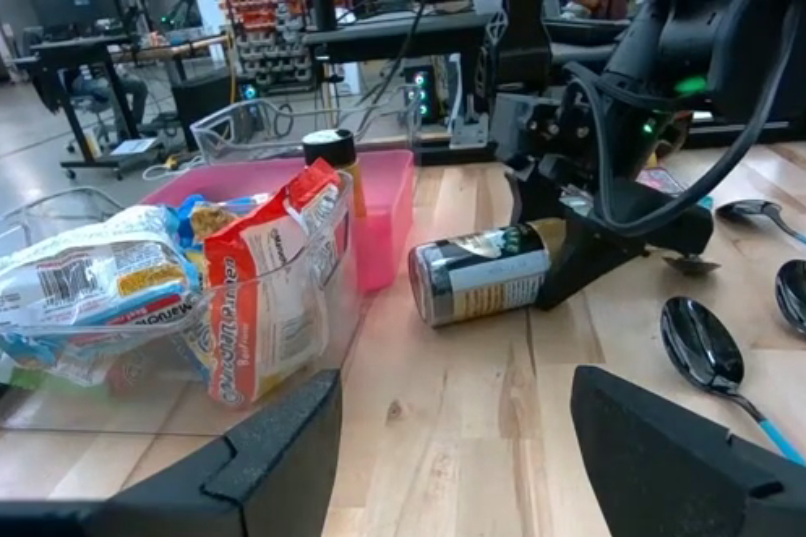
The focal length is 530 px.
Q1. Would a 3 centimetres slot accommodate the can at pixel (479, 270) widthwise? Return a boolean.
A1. False

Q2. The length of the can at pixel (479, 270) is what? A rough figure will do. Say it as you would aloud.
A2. Ten centimetres.

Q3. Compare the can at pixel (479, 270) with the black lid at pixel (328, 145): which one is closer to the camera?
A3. The can.

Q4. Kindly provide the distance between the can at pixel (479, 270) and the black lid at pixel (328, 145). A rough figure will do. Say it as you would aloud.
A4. Eighteen centimetres.

